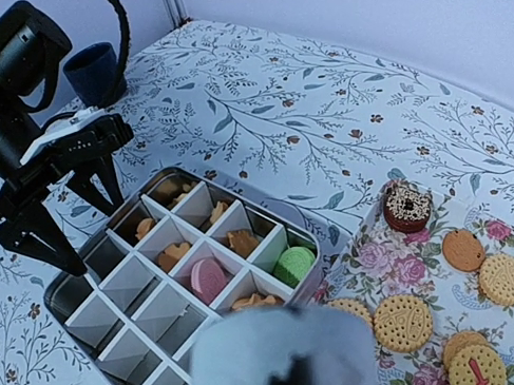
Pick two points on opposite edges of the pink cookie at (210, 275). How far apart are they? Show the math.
Actual size ≈ 2.9 cm
Endpoints: (194, 292), (220, 266)
Apparent size = √((220 − 194)² + (292 − 266)²) = 37 px
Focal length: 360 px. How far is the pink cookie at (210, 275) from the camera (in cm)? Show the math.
Depth = focal length × actual size / apparent size = 360 × 2.9 / 37 = 28.2 cm
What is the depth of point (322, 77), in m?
0.472
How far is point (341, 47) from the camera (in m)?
0.516
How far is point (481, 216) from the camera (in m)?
0.294
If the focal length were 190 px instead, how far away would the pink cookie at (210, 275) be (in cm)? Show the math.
Depth = focal length × actual size / apparent size = 190 × 2.9 / 37 = 14.9 cm
